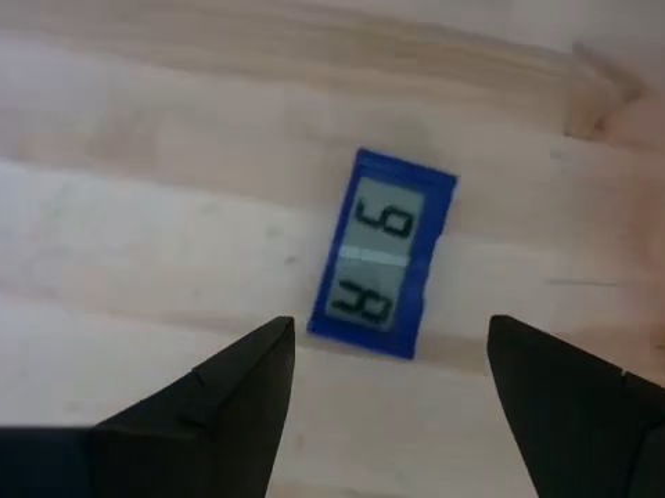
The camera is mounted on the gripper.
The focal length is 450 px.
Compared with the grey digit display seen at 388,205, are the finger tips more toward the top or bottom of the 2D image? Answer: bottom
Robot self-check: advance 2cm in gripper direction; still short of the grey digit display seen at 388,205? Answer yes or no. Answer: yes
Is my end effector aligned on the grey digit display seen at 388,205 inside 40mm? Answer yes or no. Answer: yes
